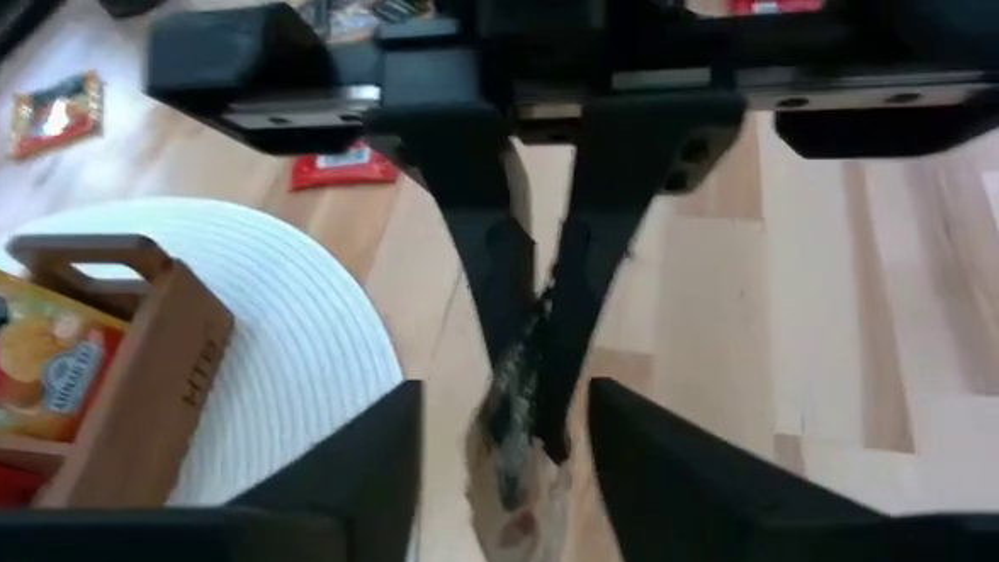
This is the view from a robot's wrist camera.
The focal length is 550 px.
the orange-yellow sachet at (29, 367) horizontal offset from tool tip	Left 18.4 cm
